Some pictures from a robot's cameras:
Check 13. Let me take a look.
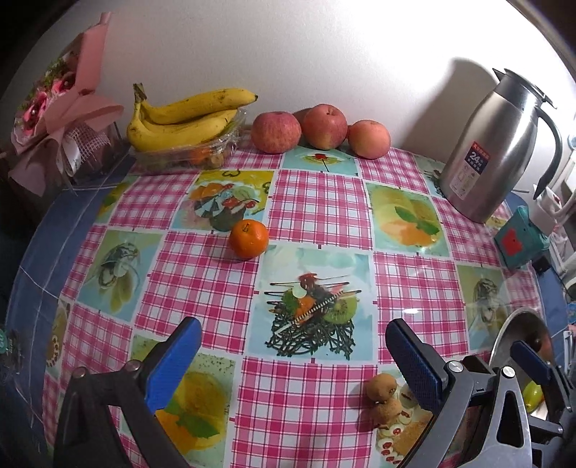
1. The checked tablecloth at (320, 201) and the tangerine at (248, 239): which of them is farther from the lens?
The checked tablecloth.
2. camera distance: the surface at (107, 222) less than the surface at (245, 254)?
No.
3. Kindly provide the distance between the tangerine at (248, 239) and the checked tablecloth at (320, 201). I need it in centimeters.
11.3 centimeters.
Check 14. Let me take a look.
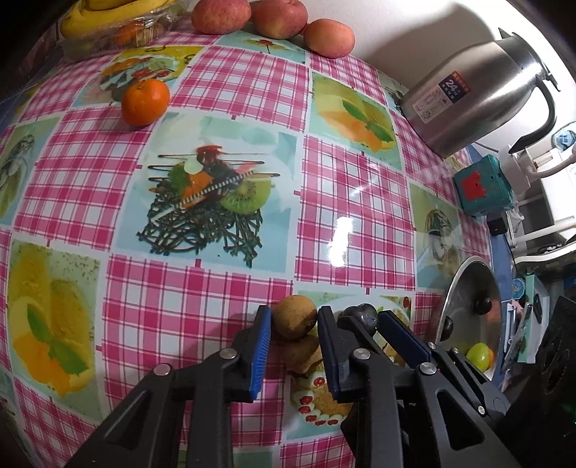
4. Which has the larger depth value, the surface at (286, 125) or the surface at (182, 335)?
The surface at (286, 125).
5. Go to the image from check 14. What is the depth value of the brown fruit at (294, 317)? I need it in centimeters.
11.9 centimeters.
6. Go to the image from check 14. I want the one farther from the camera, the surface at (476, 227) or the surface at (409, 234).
The surface at (476, 227).
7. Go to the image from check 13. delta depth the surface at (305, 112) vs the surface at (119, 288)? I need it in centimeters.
13.7 centimeters.
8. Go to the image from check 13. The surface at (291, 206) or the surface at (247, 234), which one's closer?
The surface at (247, 234).
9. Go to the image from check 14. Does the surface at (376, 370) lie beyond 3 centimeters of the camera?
Yes.
